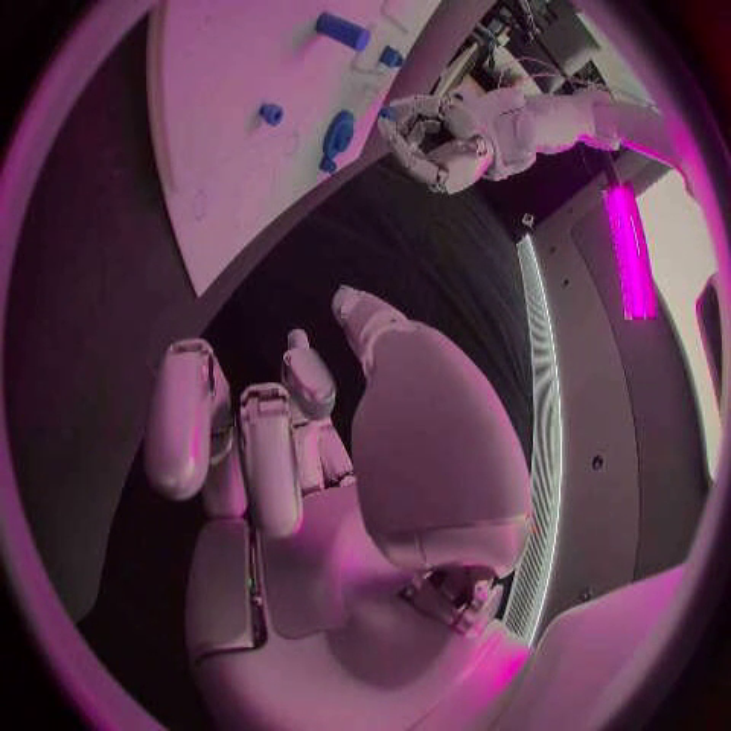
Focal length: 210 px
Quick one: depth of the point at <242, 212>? 17.7 centimeters
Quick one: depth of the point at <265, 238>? 27.2 centimeters
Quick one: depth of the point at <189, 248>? 13.3 centimeters
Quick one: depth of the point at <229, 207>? 15.3 centimeters
